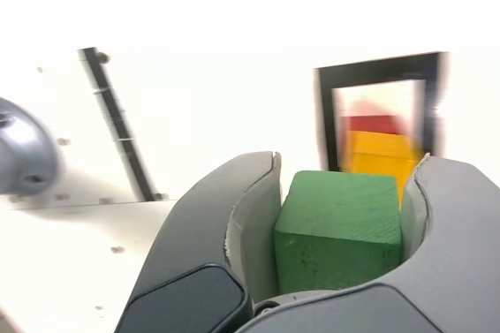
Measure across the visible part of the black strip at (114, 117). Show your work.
Real span ≈ 14.9 cm
Edges: (86, 48), (149, 201)
Apparent span = √((149 − 86)² + (201 − 48)²) = 165 px
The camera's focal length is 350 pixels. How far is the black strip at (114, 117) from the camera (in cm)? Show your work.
Depth = focal length × real span ÷ apparent span = 350 × 14.9 ÷ 165 = 31.6 cm
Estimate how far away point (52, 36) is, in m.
0.283
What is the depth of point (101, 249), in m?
0.399
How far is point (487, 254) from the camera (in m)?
0.065
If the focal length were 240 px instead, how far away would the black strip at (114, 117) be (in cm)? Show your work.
Depth = focal length × real span ÷ apparent span = 240 × 14.9 ÷ 165 = 21.7 cm
